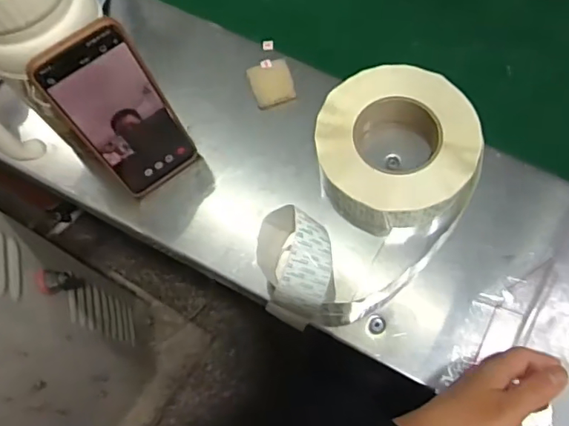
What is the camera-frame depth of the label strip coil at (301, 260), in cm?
45.5
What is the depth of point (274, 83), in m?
0.549
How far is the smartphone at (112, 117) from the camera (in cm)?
45.3
